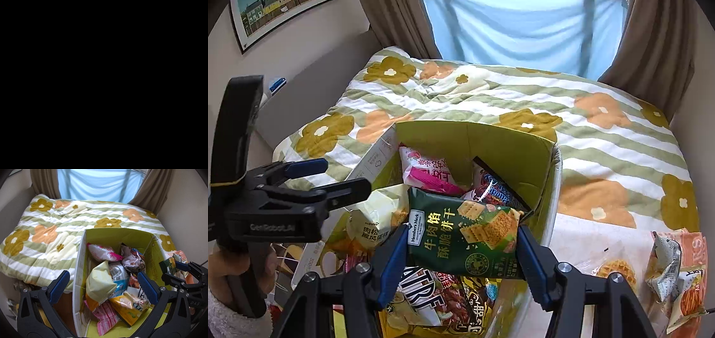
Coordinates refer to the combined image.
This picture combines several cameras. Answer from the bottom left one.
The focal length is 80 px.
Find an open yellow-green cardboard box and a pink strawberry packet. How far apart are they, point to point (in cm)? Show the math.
Open yellow-green cardboard box: pixel (117, 235), depth ≈ 25.5 cm
Pink strawberry packet: pixel (102, 252), depth ≈ 23.6 cm
Gap across the image ≈ 7.1 cm
Depth gap = 25.5 - 23.6 = 1.9 cm
Straight-line distance = √(gap across the image² + depth gap²) = √(7.1² + 1.9²) = 7.3 cm
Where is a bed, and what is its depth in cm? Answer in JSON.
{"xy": [54, 231], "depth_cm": 58.9}
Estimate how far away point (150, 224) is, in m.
0.849
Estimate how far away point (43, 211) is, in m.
0.608
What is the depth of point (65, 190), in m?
0.944
